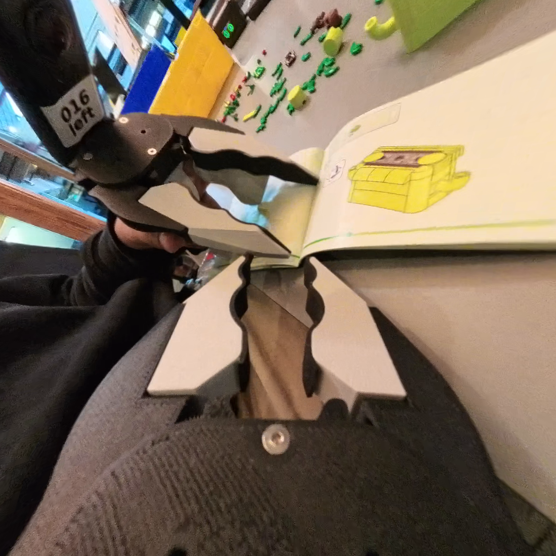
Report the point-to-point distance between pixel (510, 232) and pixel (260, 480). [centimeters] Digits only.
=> 11.3
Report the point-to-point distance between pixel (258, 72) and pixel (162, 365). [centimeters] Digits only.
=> 48.7
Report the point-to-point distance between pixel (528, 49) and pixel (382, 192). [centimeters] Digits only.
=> 8.7
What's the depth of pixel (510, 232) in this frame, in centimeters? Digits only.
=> 8.6
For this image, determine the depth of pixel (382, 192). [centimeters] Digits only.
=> 12.6
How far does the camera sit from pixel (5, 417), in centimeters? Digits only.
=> 16.6
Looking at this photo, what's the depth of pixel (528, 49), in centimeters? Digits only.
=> 10.8
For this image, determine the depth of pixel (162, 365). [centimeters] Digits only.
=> 6.9
